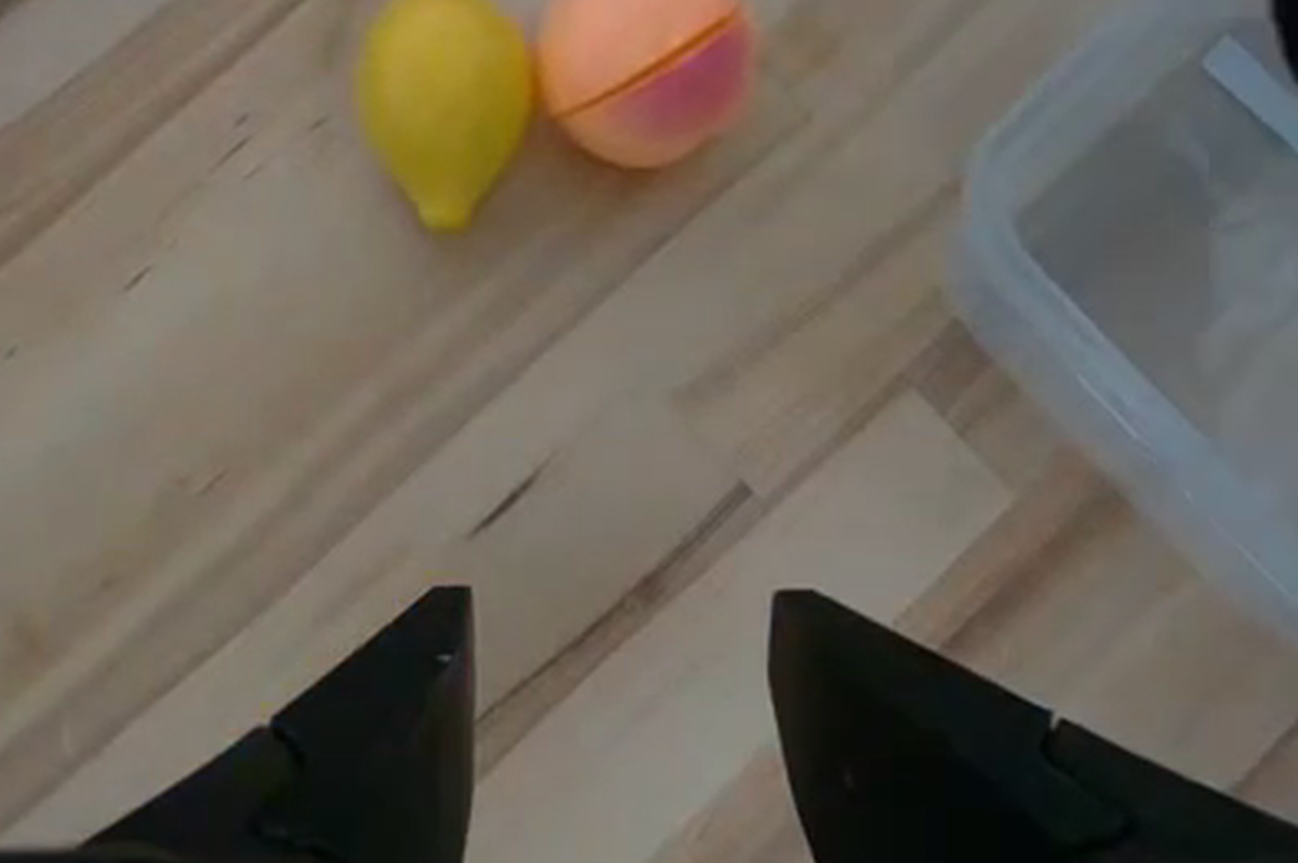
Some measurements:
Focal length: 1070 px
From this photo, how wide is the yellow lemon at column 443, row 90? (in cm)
Probably around 4.5 cm.
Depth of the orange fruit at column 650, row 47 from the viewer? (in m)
Approximately 0.242 m.
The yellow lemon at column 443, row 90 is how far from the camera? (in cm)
Estimated at 24.7 cm.
